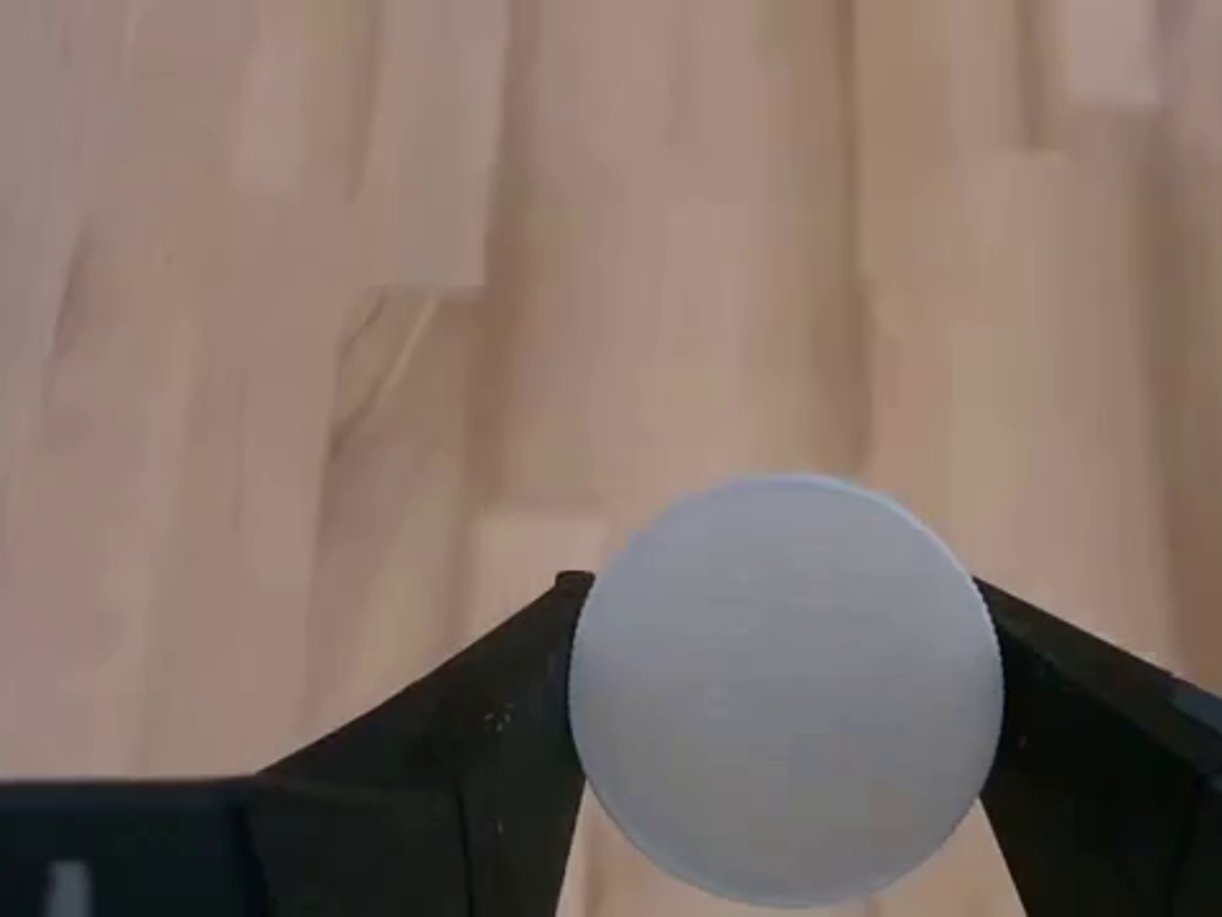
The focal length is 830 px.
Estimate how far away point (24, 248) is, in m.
0.28
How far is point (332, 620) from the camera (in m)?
0.26
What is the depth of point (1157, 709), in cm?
6.8
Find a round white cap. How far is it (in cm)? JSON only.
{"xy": [785, 689], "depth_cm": 8.4}
